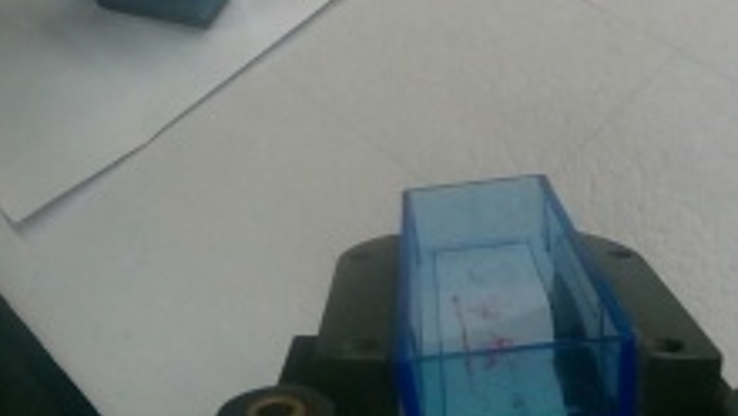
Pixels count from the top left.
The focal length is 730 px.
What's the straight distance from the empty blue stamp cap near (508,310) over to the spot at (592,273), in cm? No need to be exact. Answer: ~1 centimetre
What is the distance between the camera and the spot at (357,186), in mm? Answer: ~220 millimetres
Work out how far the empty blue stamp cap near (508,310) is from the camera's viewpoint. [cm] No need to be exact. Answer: ~9 centimetres
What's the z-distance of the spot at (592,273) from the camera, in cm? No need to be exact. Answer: ~9 centimetres
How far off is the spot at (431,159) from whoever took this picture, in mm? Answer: ~221 millimetres
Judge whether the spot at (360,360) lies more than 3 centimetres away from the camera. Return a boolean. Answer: True
